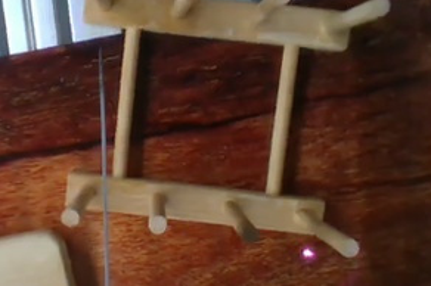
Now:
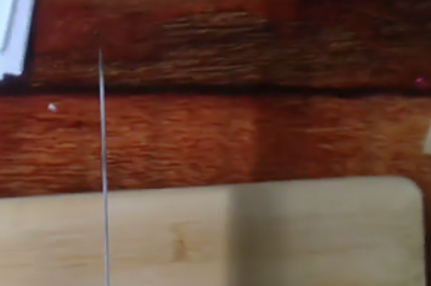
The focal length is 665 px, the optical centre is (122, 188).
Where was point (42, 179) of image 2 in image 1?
out of view
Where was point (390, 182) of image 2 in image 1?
[32, 237]
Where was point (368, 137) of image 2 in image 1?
[20, 197]
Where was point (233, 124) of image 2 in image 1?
out of view
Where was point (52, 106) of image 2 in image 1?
out of view
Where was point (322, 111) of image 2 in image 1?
out of view
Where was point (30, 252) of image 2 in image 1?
out of view
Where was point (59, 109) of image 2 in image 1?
out of view
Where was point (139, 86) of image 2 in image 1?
out of view
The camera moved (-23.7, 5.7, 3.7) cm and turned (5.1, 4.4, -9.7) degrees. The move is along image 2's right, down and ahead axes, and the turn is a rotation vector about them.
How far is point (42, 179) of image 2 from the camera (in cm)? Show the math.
Match in image 1: out of view, so can't triangulate
Estimated depth: about 36.9 cm
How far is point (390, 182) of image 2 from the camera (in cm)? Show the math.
Match in image 1: (32, 237)
Lens distortion: small
Without the rotation = (32, 237) rotated by (-5.1, -4.4, 9.7) degrees = (-34, 277)
Shift in x = -34 - 390 = -424 px
Pixels from centre = -34 - 122 = -156 px
Depth = (focal length * move right - pixels from centre * move ahead) / shift = (665 * (-23.7) - (-156) * 3.7) / (-424) = (-15760.5 - (-577.2)) / (-424) = -15183.3 / (-424) = 35.8 cm
